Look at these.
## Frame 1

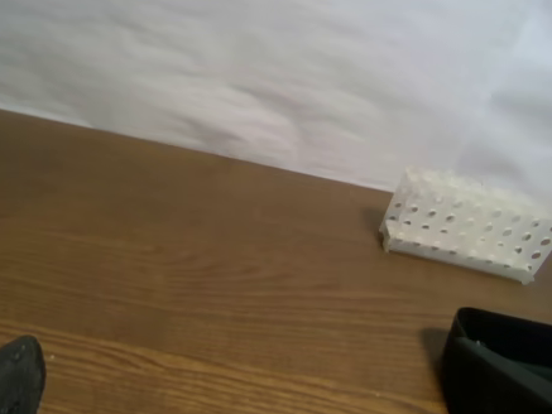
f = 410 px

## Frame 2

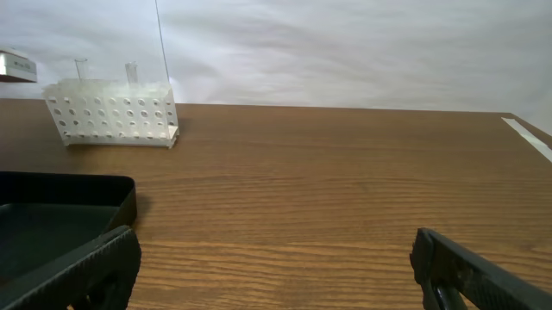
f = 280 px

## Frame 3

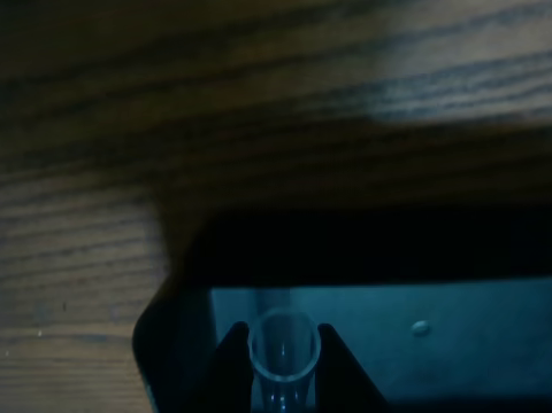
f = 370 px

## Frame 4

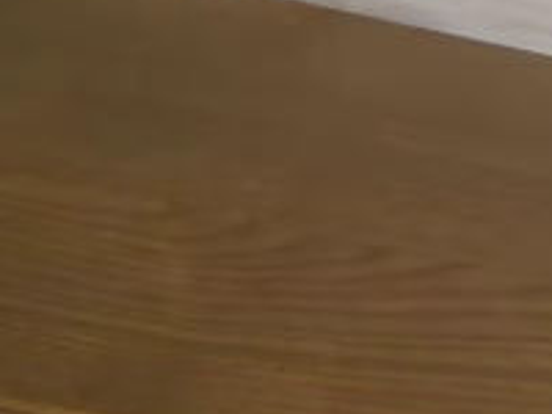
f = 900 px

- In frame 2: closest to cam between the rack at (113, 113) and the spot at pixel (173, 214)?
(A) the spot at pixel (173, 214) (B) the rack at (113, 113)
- A
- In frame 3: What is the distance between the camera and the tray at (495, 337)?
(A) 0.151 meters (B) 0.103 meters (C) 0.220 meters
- A
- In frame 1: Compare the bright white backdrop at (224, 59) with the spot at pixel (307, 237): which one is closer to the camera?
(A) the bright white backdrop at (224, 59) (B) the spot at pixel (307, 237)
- B
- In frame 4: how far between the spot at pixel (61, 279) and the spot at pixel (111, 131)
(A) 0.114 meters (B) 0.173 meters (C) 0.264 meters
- A
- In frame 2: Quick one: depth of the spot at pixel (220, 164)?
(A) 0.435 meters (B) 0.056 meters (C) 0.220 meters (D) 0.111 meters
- A
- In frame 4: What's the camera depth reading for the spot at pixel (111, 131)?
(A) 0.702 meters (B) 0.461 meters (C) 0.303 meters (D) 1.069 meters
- B
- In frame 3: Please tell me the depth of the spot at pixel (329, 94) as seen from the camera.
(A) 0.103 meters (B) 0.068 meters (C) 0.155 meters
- A
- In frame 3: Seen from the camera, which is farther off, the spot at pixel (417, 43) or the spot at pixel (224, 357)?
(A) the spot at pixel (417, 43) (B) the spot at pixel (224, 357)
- A
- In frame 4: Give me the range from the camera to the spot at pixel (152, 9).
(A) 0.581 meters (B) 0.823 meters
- A
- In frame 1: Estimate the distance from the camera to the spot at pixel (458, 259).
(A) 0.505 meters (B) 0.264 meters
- A
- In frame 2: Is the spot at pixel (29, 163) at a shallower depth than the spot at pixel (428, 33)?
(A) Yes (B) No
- A
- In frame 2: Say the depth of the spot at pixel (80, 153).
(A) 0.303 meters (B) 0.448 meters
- B
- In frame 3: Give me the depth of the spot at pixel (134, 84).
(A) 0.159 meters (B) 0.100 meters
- B
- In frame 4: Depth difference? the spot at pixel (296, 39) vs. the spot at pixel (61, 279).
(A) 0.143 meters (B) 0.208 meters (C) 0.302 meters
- B
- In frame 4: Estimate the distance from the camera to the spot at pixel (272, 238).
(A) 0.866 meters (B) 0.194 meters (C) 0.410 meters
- C
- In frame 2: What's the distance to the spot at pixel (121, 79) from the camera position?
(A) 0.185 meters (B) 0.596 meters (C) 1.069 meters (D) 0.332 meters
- B
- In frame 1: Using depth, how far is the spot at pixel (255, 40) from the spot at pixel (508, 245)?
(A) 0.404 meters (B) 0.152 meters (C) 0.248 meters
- A
